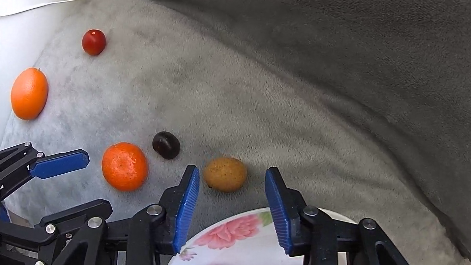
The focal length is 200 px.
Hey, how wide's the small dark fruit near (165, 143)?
roughly 0.9 inches
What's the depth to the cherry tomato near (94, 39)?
roughly 7.2 inches
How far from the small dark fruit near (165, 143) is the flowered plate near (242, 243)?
roughly 3.7 inches
